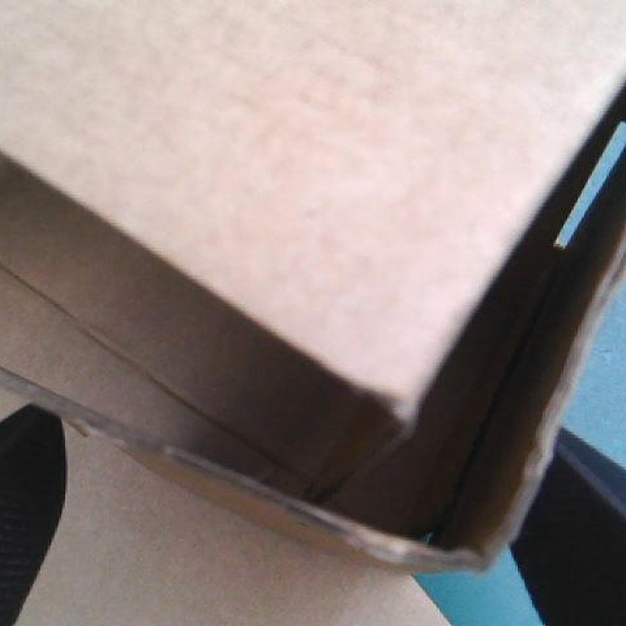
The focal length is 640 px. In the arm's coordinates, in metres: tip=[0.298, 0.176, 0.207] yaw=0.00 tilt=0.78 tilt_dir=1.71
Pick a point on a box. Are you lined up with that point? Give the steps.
Box: at (256, 342)
Spot straight below the gripper: (322, 505)
Offset right in the image: about -0.026 m
Offset up in the image: about 0.062 m
Image right, in the arm's axes = (cos(yaw), sin(yaw)) = (cos(0.00), sin(0.00)) = (1.000, 0.000)
Image up, in the arm's axes = (-sin(yaw), cos(yaw)) = (0.000, 1.000)
Move = offset right * image right + offset up * image up = -0.026 * (1.000, 0.000) + 0.062 * (0.000, 1.000) = (-0.026, 0.062) m
Target = tip + move = (0.298, 0.176) + (-0.026, 0.062) = (0.272, 0.238) m
Length of the move = sqrt((-0.026)^2 + 0.062^2) = 0.067 m
Lined up (within 0.02 m)? 0.067 >= 0.02, so no
